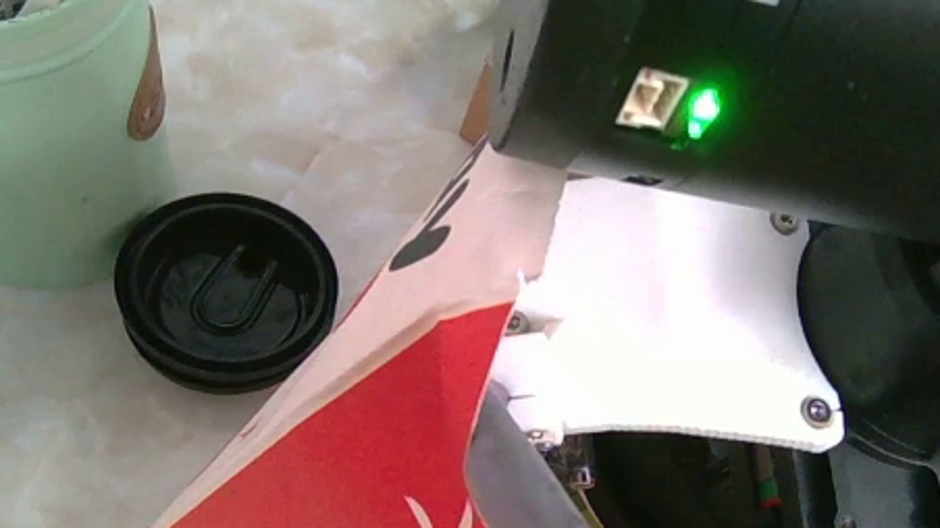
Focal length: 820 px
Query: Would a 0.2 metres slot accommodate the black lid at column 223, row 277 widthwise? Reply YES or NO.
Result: YES
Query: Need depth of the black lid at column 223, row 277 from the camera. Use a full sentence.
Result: The distance between the lens and the black lid at column 223, row 277 is 36.4 centimetres.
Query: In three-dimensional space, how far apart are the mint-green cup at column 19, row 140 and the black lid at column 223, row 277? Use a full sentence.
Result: The distance separating the mint-green cup at column 19, row 140 and the black lid at column 223, row 277 is roughly 10.6 centimetres.
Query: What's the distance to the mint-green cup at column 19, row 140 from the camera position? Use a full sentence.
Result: The camera sees the mint-green cup at column 19, row 140 at a depth of 27.1 centimetres.
